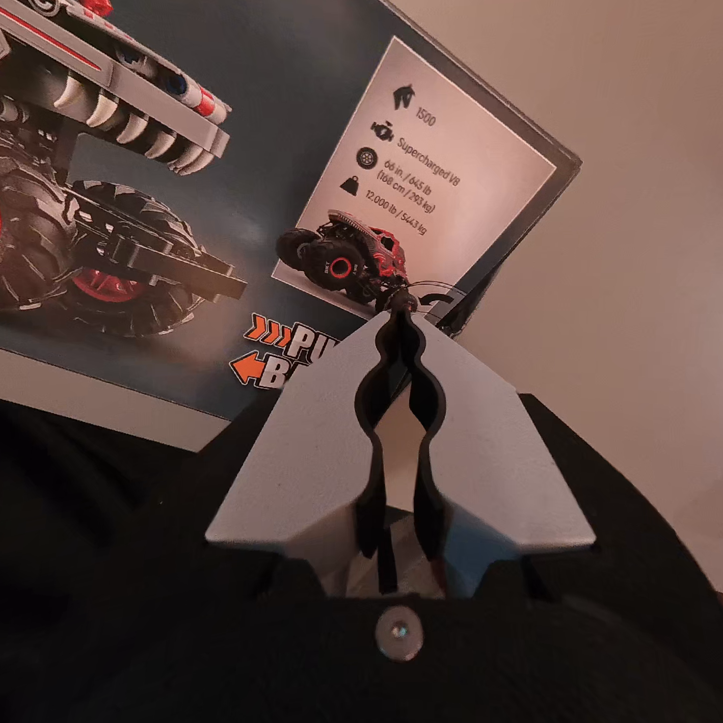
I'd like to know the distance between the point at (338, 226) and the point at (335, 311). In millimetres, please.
29 millimetres
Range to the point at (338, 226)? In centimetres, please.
12.4 centimetres
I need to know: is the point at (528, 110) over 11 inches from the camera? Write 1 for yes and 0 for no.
0
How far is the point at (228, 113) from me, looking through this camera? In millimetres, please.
106 millimetres
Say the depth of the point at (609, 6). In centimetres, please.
15.5 centimetres
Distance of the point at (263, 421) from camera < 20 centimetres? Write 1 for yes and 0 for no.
1
